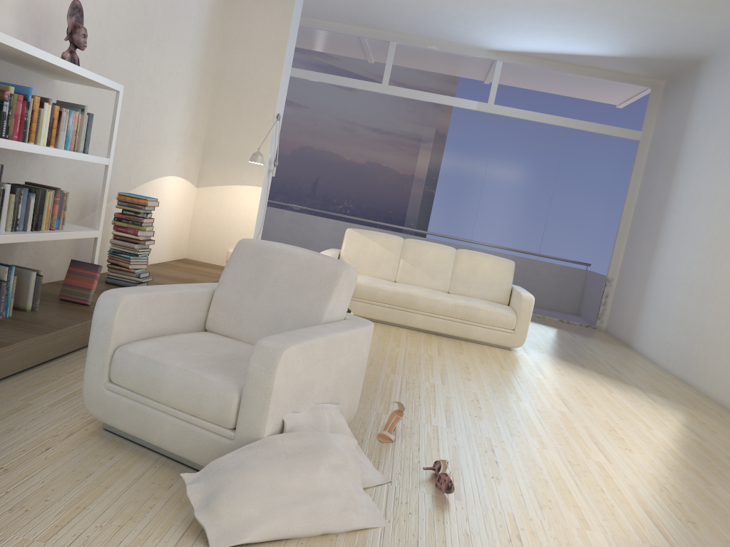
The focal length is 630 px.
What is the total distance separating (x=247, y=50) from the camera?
6.68 metres

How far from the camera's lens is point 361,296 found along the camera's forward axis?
20.4ft

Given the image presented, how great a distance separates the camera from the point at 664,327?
23.3 feet

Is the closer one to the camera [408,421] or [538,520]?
[538,520]

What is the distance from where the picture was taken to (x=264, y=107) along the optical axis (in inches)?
265

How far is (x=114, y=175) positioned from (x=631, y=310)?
21.1 ft

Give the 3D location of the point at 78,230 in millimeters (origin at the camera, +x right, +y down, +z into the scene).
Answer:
(-1748, -263, 3861)

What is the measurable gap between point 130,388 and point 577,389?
145 inches

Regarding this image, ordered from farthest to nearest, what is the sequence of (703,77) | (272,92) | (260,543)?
(703,77) → (272,92) → (260,543)

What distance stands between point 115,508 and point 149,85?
412 cm

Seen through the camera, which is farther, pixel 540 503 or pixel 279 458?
pixel 540 503

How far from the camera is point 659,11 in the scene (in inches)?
249

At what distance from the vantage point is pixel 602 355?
695cm

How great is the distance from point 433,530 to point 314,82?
12754 millimetres

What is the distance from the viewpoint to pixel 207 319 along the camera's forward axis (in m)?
3.05

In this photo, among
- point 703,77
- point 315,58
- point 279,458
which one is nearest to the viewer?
point 279,458

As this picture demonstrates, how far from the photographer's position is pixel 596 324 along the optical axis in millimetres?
9138

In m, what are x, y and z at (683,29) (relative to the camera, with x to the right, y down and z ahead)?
(3.37, -2.59, 6.70)

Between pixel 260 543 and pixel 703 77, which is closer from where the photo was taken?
pixel 260 543

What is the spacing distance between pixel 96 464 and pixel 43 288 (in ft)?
7.50

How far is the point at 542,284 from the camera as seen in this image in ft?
30.2

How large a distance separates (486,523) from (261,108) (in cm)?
531

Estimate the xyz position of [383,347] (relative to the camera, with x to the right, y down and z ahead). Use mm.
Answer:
(150, 609, 5216)
